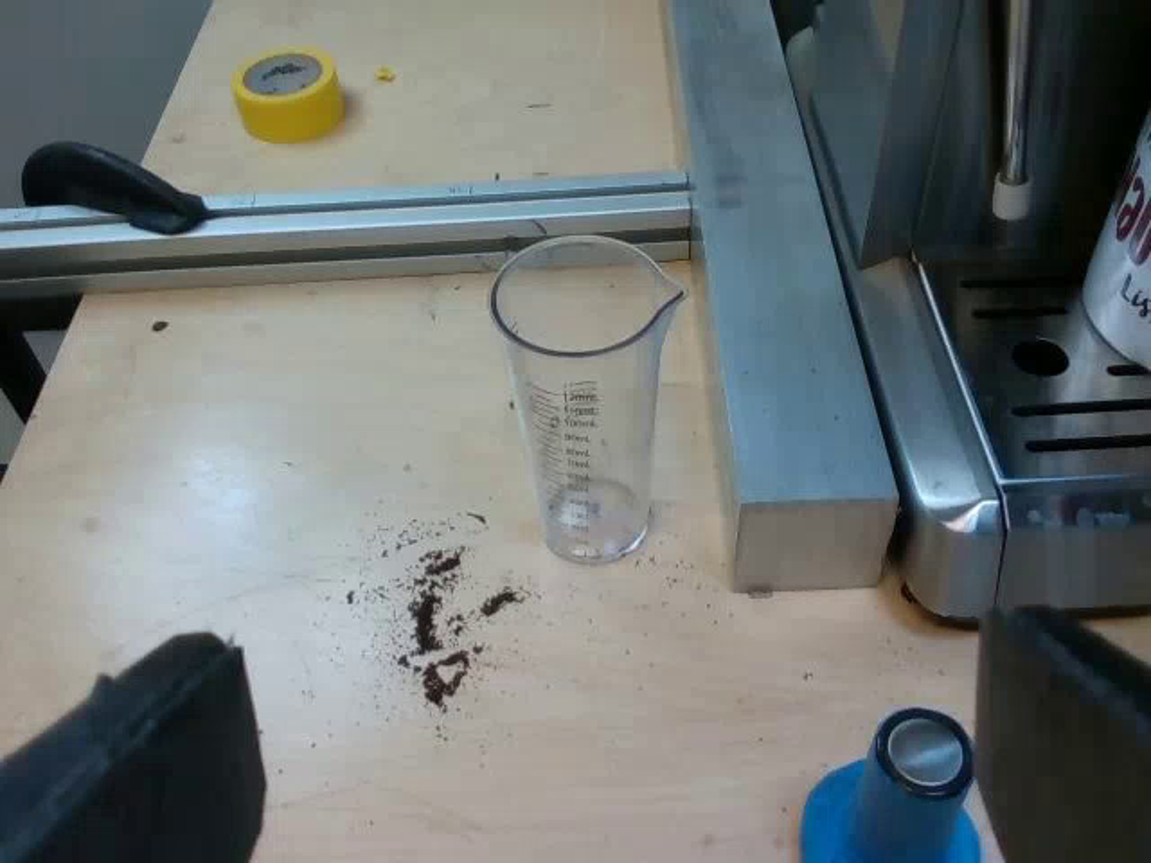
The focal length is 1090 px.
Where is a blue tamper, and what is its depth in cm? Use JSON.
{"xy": [889, 808], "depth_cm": 27.5}
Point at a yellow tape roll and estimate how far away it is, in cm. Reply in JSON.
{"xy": [290, 99], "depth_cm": 56.3}
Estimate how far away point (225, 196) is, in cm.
50.8
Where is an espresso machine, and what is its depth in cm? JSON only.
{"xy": [973, 124], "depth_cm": 37.5}
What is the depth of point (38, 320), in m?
0.519
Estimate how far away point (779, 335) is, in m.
0.400
